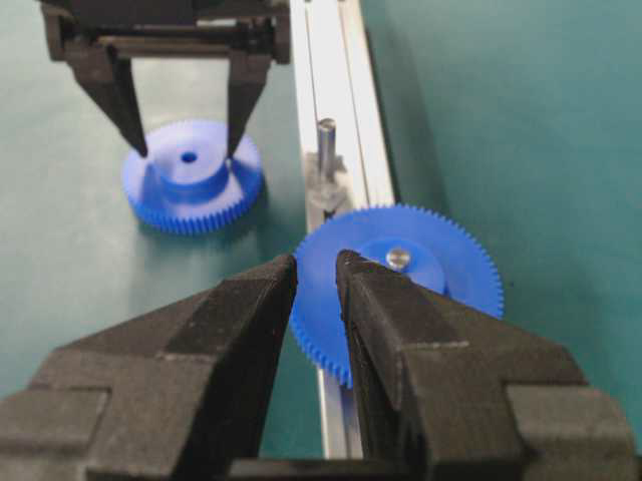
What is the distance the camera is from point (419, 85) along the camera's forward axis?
1.792 feet

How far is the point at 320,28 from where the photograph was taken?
570mm

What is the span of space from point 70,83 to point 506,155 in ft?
1.20

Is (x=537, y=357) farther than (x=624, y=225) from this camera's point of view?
No

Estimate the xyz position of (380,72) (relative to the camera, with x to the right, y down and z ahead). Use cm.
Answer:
(5.4, -15.1, 55.6)

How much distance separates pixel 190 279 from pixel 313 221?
9.1 cm

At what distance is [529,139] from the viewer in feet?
1.67

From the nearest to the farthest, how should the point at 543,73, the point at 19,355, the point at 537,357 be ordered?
the point at 537,357 → the point at 19,355 → the point at 543,73

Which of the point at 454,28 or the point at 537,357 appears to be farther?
the point at 454,28

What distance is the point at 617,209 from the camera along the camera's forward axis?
0.47 meters

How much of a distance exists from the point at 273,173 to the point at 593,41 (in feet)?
1.05

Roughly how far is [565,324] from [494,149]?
155 millimetres

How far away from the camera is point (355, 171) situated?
1.531ft

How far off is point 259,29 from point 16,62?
312 millimetres

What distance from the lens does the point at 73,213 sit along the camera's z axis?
0.47 meters

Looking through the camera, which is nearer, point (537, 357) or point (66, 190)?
point (537, 357)

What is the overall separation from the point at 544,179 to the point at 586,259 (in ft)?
0.24

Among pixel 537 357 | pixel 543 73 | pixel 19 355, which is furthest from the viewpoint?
pixel 543 73

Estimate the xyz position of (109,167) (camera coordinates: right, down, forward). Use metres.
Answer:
(-0.157, -0.062, 0.495)

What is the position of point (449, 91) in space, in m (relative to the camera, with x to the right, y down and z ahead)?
(0.110, -0.132, 0.542)

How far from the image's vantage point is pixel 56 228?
18.17 inches

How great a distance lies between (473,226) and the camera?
459 mm

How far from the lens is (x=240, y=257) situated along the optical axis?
0.45 meters
